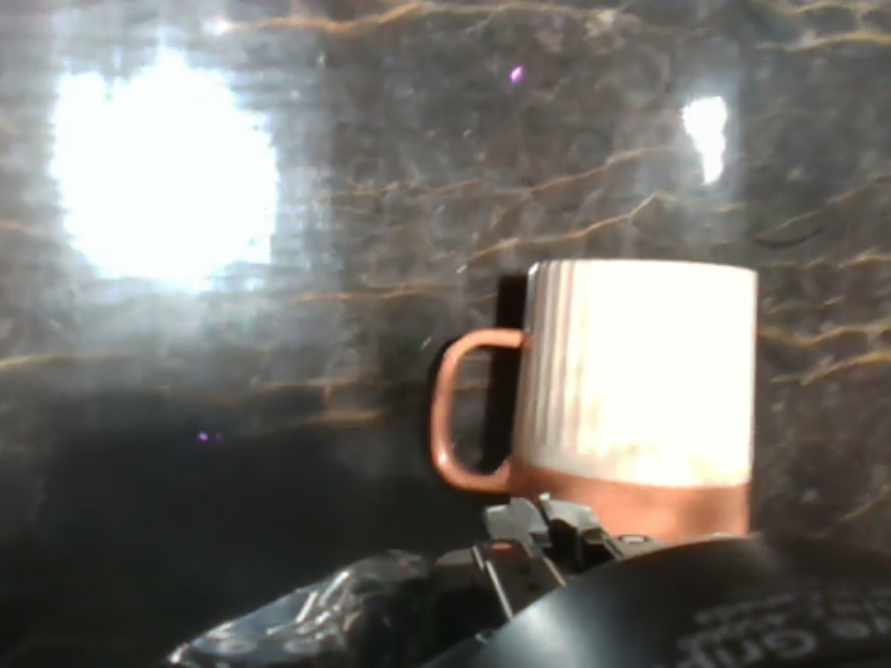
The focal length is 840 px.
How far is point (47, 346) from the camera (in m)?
0.290
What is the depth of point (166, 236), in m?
0.298
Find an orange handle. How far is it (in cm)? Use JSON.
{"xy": [487, 483], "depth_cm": 31.9}
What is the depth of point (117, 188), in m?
0.293
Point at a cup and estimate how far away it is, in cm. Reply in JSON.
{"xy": [632, 444], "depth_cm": 27.4}
